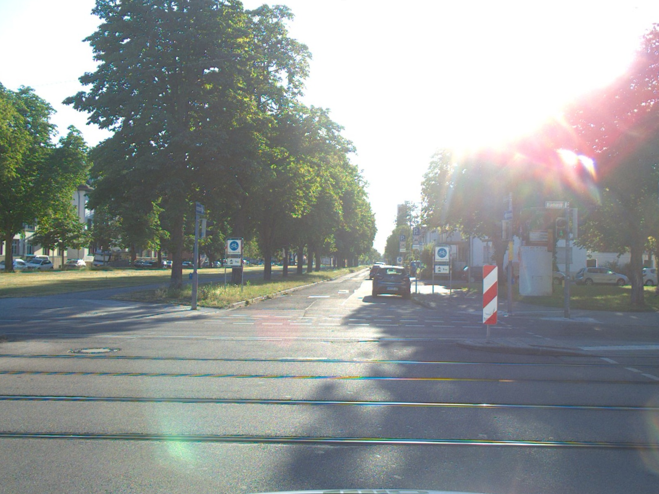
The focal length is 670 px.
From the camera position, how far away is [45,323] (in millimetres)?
16113

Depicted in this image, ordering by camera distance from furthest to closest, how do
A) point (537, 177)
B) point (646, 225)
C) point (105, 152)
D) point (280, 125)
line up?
point (280, 125) → point (105, 152) → point (537, 177) → point (646, 225)

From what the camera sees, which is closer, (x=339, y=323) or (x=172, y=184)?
(x=339, y=323)

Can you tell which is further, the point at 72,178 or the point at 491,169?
the point at 72,178

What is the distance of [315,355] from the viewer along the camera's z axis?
10.5 meters

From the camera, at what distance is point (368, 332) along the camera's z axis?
14741 mm

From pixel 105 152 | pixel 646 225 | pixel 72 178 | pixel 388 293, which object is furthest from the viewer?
pixel 72 178

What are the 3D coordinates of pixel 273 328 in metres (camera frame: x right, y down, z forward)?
(-1.29, 1.79, 15.37)

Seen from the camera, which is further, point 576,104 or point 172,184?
point 172,184

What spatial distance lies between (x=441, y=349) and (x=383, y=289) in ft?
60.9

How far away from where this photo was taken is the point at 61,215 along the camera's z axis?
5624cm

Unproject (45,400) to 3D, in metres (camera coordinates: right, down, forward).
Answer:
(-2.93, 1.51, 6.93)

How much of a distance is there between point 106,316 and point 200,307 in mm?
4248

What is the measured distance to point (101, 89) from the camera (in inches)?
1025

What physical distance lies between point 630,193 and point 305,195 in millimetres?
31863

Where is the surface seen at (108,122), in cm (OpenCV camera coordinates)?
(-918, -493, 2773)

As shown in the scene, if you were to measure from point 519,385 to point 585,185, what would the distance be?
1755 cm

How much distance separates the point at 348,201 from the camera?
68795 millimetres

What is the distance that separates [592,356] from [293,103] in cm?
2657

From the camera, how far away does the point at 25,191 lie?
57.0m

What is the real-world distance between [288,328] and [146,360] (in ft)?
18.7

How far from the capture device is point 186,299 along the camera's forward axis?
80.3ft

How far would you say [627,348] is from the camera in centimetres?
1145
